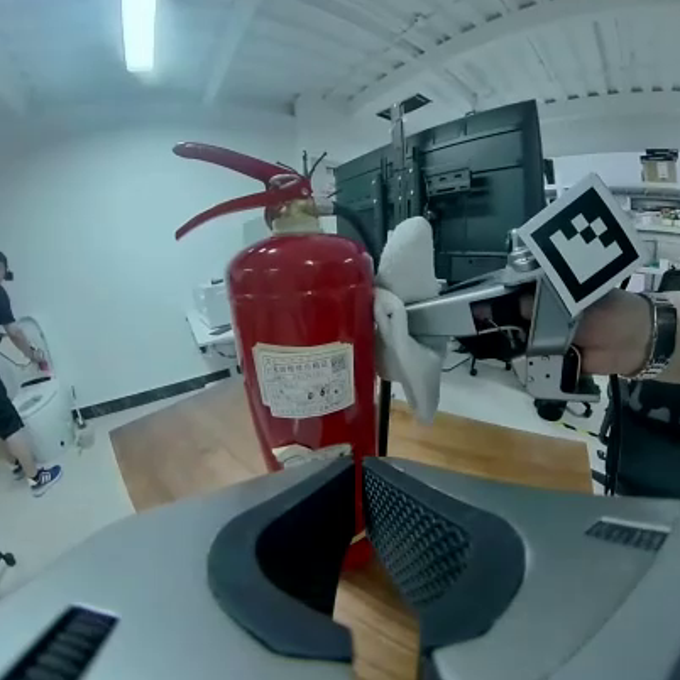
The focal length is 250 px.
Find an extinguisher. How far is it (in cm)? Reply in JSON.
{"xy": [303, 356], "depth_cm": 17.2}
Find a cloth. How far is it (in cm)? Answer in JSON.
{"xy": [410, 264], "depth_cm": 21.9}
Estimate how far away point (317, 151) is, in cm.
237.0
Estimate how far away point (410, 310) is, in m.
0.213
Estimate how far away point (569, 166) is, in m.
2.287
